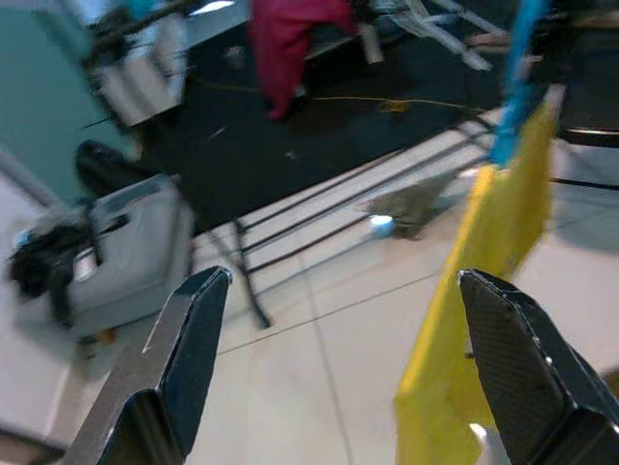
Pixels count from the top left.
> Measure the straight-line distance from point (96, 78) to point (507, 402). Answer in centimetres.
95.1cm
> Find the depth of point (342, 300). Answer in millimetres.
1187mm
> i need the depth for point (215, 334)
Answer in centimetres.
9.6cm
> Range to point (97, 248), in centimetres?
114.1cm
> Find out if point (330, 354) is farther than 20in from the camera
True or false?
true
